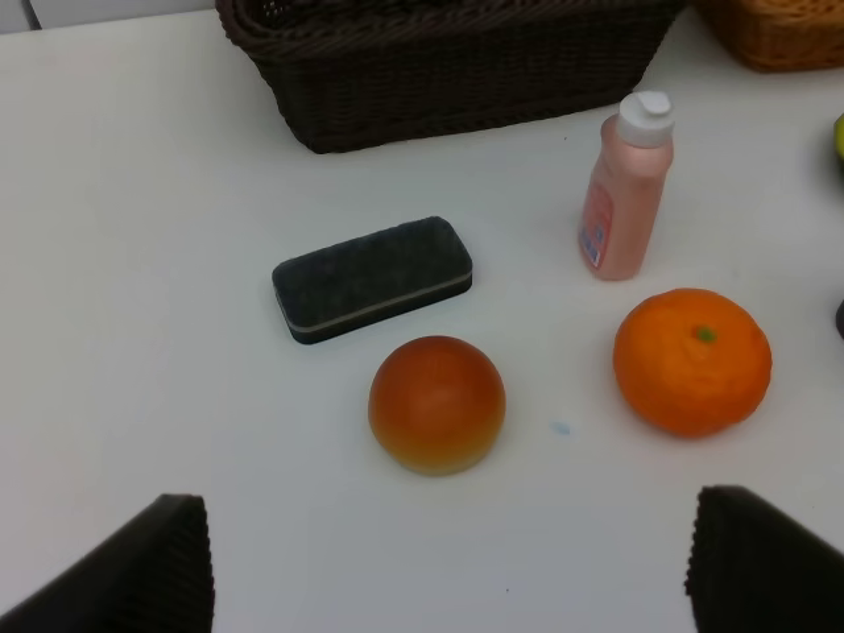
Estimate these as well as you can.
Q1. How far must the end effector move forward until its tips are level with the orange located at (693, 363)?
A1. Roughly 0.213 metres.

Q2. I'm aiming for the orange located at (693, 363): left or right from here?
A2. I'm going with right.

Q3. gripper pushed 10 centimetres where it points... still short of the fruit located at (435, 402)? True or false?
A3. true

